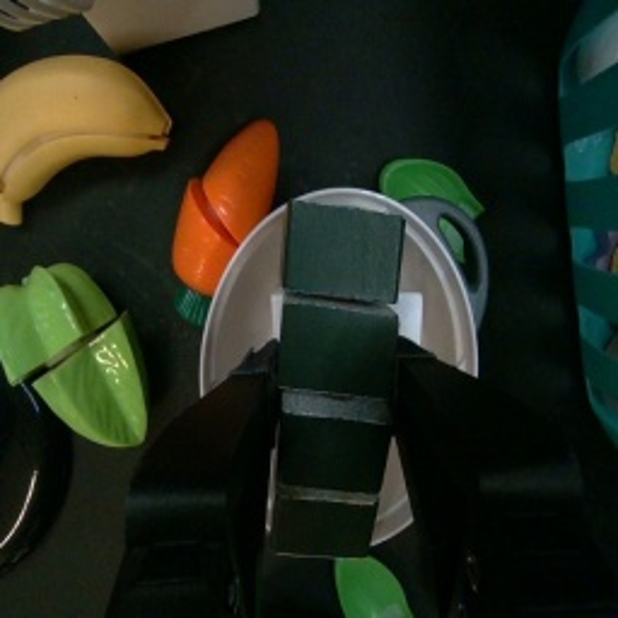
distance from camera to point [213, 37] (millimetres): 239
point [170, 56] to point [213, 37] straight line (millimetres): 29
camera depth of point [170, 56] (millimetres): 237
